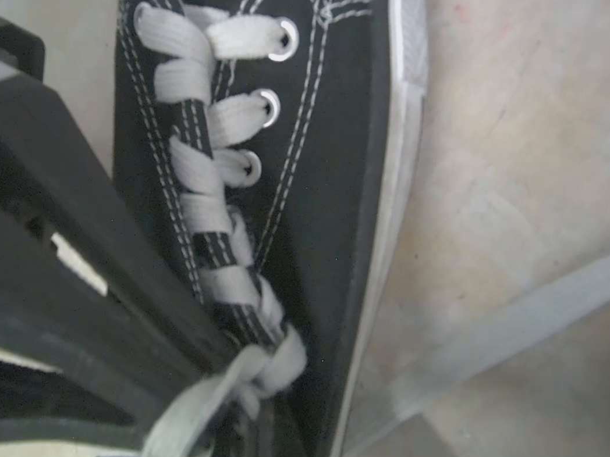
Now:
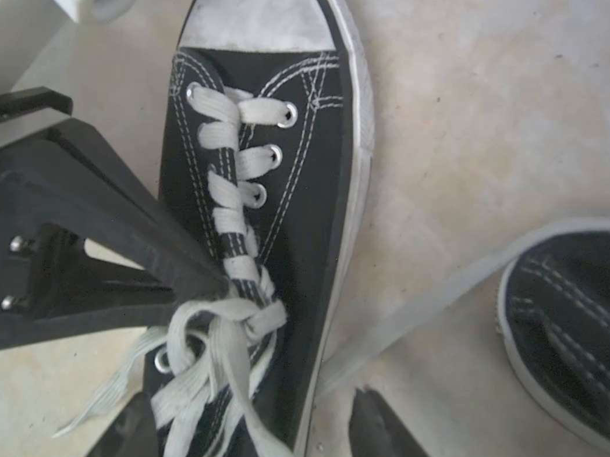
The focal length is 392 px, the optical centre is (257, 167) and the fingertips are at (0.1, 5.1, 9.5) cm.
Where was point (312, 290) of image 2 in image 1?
[332, 311]
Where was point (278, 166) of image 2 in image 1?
[274, 122]
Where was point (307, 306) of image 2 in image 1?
[326, 334]
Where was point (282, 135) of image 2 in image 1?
[277, 72]
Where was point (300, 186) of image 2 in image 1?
[308, 150]
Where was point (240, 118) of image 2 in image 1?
[212, 53]
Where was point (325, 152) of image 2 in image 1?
[343, 91]
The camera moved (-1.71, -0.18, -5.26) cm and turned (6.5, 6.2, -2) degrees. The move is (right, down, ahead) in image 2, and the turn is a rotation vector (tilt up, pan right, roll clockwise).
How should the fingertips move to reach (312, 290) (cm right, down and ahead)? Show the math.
Same point in image 1: (332, 311)
Lens distortion: small
With the camera's turn undone = (332, 311) rotated by (-6.5, -6.2, 2) degrees = (285, 363)
Shift in y = 363 - 290 = 73 px
Pixels from centre = 363 - 167 = 196 px
Depth = (focal length · move down - pixels from centre · move ahead) / shift = (392 · (-0.18) - 196 · (-5.26)) / 73 = (-70.56 - (-1030.96)) / 73 = 960.4 / 73 = 13.2 cm
Right of the camera ≈ 1.8 cm
Down from the camera ≈ 3.8 cm
Offset = (right, down, depth) - fingertips = (1.8, 3.8, 13.2) - (0.1, 5.1, 9.5) = (1.7, -1.3, 3.7) cm
Between the fingers? no
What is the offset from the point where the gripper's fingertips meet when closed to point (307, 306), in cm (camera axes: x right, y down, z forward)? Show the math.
Same point in image 1: (326, 334)
Lens distortion: small
With the camera's turn undone = (326, 334) rotated by (-6.5, -6.2, 2) degrees = (279, 389)
Shift in y = 389 - 306 = 83 px
Pixels from centre = 389 - 167 = 222 px
Depth = (focal length · move down - pixels from centre · move ahead) / shift = (392 · (-0.18) - 222 · (-5.26)) / 83 = (-70.56 - (-1167.72)) / 83 = 1097.16 / 83 = 13.2 cm
Right of the camera ≈ 1.7 cm
Down from the camera ≈ 4.4 cm
Offset = (right, down, depth) - fingertips = (1.7, 4.4, 13.2) - (0.1, 5.1, 9.5) = (1.6, -0.7, 3.7) cm
Between the fingers? no
